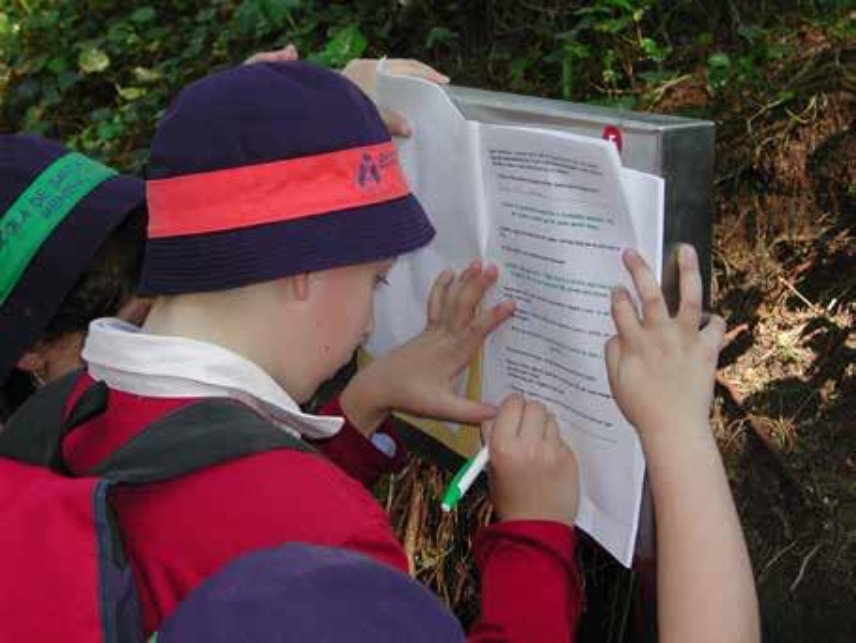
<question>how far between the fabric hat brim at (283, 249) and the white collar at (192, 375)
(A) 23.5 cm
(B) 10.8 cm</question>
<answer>(B) 10.8 cm</answer>
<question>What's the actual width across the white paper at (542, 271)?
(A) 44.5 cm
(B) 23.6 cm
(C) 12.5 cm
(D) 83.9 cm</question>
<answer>(B) 23.6 cm</answer>
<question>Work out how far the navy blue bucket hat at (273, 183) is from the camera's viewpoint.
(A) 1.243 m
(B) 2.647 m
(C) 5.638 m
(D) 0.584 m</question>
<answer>(A) 1.243 m</answer>
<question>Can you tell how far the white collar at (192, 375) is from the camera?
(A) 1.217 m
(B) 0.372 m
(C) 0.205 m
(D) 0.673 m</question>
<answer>(A) 1.217 m</answer>
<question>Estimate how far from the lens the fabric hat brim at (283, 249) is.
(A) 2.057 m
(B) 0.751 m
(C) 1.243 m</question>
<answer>(C) 1.243 m</answer>
